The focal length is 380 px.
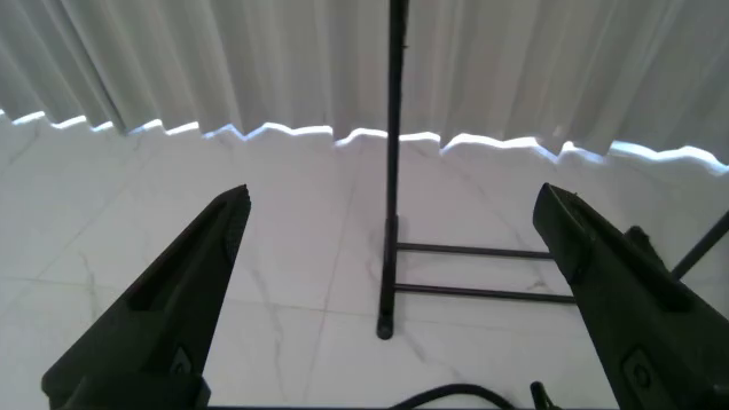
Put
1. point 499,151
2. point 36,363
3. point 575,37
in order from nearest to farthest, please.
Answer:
point 36,363
point 575,37
point 499,151

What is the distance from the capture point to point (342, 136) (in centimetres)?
149.3

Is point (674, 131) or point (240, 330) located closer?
point (240, 330)

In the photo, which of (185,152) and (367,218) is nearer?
(367,218)

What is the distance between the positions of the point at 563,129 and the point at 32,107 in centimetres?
219.1

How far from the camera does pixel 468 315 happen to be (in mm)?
922

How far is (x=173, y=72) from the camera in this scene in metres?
1.401

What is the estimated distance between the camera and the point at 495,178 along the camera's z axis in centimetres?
132.9

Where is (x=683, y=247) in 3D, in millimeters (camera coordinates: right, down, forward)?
(932, 126, 1076)

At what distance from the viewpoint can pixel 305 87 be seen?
1.418 meters

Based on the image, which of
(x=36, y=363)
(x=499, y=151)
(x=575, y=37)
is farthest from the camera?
(x=499, y=151)

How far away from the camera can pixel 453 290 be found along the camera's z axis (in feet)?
3.191

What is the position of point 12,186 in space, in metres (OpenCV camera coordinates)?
(-1.270, -0.068, 1.318)

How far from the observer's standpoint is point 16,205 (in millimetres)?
1244

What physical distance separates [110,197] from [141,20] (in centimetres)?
62.8

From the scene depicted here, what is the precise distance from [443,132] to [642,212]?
0.706 meters

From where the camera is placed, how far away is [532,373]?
2.666ft

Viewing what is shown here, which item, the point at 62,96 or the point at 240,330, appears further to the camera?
the point at 62,96

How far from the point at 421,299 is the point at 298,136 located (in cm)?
87.6

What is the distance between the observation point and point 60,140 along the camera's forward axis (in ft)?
4.994

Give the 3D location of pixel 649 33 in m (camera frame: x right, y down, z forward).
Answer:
(0.866, -0.521, 1.122)

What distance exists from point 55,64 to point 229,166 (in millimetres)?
790

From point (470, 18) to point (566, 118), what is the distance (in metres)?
0.500
